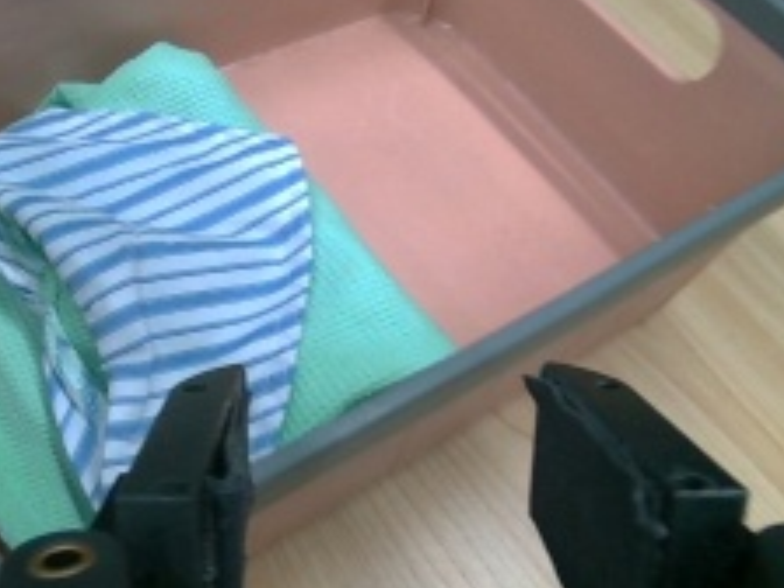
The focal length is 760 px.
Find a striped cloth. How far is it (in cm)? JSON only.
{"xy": [131, 211], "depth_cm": 23.3}
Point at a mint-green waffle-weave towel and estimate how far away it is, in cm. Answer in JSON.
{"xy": [372, 341], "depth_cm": 22.0}
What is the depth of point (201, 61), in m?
0.273
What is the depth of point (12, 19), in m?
0.244
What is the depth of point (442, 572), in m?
0.221
